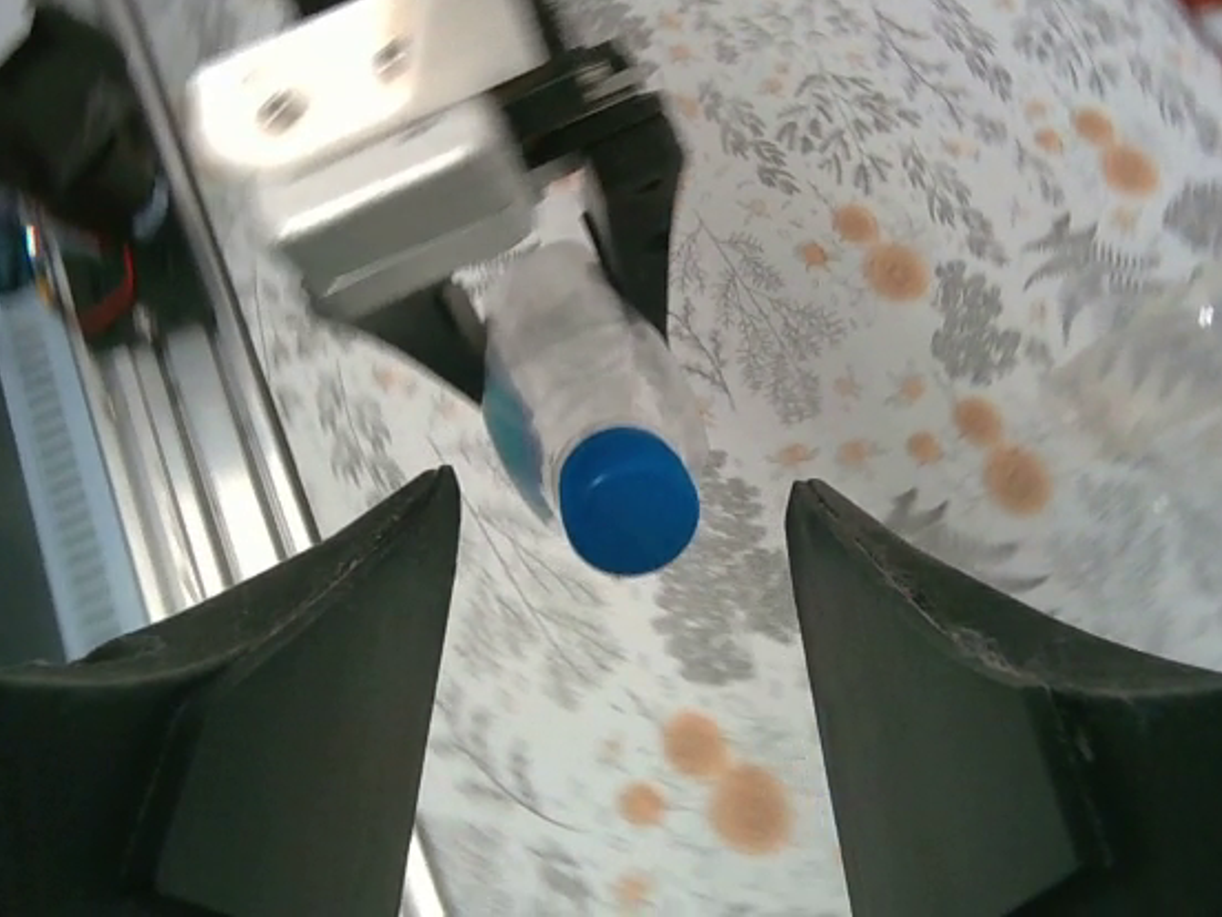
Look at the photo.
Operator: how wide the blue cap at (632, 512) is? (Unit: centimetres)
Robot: Approximately 3.1 centimetres.
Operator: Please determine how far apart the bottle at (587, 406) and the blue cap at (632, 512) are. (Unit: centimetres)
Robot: Close to 3.6 centimetres.
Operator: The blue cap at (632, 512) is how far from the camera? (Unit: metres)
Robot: Close to 0.188 metres.
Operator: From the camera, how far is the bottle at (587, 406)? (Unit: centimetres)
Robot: The bottle at (587, 406) sits about 21.3 centimetres away.
